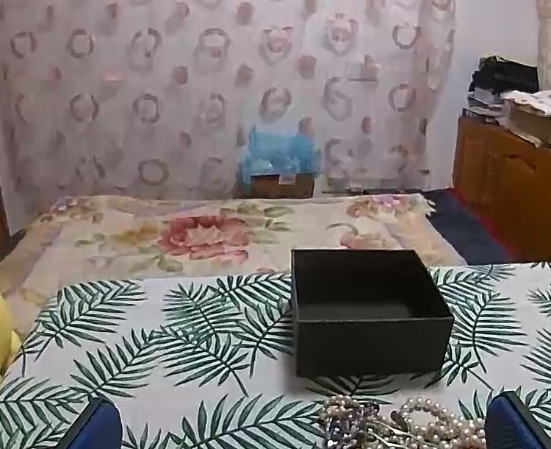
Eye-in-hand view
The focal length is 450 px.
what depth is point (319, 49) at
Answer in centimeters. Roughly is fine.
212 cm

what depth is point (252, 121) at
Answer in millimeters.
2209 mm

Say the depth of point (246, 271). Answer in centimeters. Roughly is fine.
113 cm

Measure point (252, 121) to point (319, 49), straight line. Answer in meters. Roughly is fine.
0.49 m

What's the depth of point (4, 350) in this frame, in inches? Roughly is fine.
25 in

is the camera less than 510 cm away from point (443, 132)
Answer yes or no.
yes

